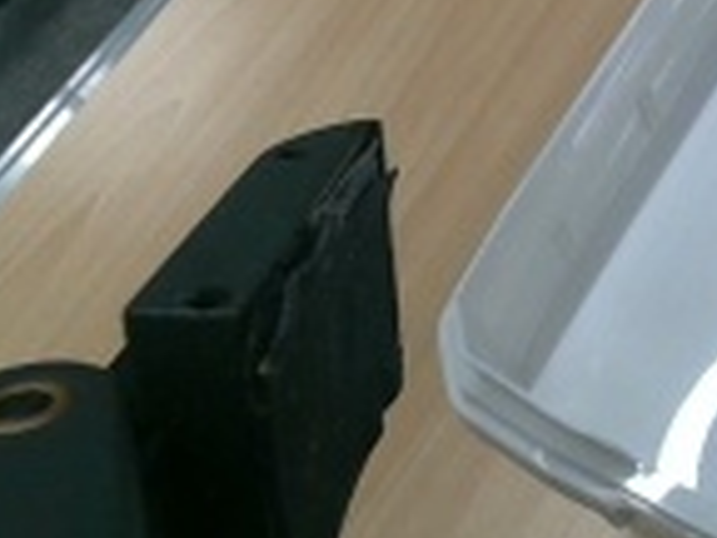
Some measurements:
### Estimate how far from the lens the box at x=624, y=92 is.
9.2 in

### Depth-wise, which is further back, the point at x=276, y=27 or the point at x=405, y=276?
the point at x=276, y=27

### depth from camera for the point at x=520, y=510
13.2 in

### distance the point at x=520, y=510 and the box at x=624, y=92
6.0 in

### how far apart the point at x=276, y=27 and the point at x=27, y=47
46.4 in

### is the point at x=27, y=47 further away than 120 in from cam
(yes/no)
no

